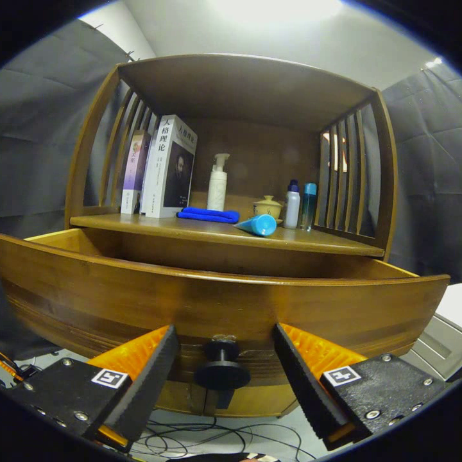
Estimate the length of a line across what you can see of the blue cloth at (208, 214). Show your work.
Real span ≈ 13.9 cm
Edges: (180, 211), (238, 218)
Span in the image = √((238 - 180)² + (218 - 211)²) = 58 px
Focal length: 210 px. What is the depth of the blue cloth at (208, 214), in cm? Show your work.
Distance from the camera = focal length · real span / span in the image = 210 · 13.9 / 58 = 50.3 cm
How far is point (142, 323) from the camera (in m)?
0.141
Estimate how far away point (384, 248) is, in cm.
28.4
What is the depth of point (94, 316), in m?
0.141
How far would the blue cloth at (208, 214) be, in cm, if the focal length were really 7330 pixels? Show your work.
Distance from the camera = focal length · real span / span in the image = 7330 · 13.9 / 58 = 1756.7 cm
